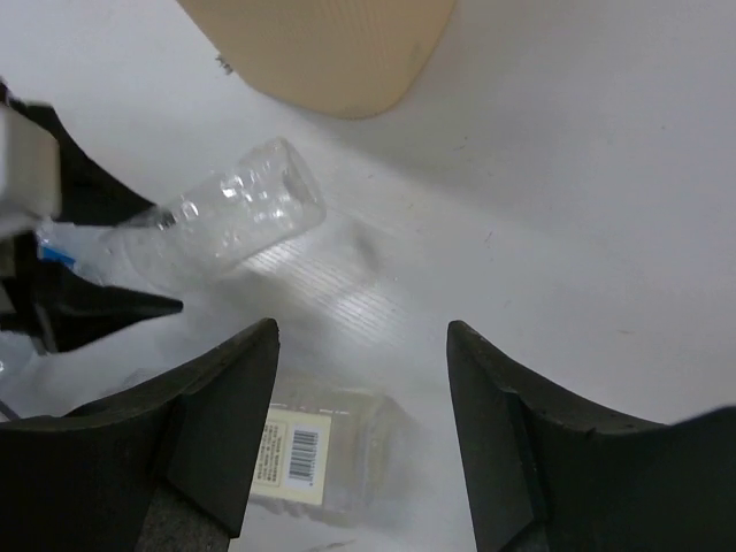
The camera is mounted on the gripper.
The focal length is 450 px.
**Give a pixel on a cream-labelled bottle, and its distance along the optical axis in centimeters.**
(305,455), 27.0 centimetres

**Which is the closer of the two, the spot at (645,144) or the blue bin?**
not in this picture

